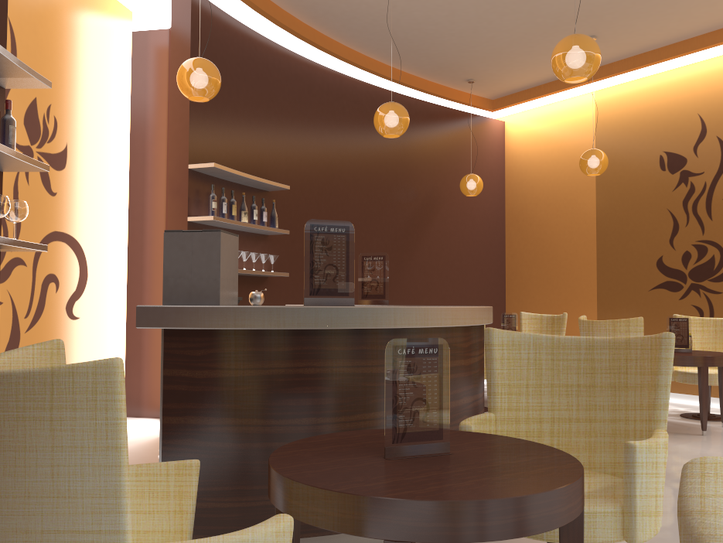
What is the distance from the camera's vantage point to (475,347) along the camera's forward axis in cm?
378

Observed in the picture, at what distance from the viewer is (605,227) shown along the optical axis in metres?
8.72

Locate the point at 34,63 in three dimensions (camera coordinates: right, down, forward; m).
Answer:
(-2.40, -1.52, 5.02)

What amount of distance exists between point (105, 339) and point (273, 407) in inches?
135

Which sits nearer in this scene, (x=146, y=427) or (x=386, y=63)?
(x=146, y=427)

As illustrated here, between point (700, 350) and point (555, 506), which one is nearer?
point (555, 506)

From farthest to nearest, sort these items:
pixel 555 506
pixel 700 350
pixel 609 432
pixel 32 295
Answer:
pixel 700 350 > pixel 32 295 > pixel 609 432 > pixel 555 506

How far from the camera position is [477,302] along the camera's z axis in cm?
964

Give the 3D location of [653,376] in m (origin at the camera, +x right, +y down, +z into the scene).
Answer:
(1.05, 0.38, 2.48)

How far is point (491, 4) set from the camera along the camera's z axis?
6.62 metres

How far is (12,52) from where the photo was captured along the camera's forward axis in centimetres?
480

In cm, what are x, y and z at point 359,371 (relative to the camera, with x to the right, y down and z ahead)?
(-1, 46, 312)

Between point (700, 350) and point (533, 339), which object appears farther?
point (700, 350)

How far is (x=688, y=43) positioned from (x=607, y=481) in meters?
6.48

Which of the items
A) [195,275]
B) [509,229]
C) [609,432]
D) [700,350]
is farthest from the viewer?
[509,229]

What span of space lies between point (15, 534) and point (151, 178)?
581cm

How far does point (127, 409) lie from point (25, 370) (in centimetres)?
579

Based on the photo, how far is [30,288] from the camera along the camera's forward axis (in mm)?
4963

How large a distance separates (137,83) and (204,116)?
123 cm

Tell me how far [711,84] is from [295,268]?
5069 mm

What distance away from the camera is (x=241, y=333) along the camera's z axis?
2.98 metres

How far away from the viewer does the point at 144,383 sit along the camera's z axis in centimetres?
660

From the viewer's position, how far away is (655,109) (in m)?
8.22
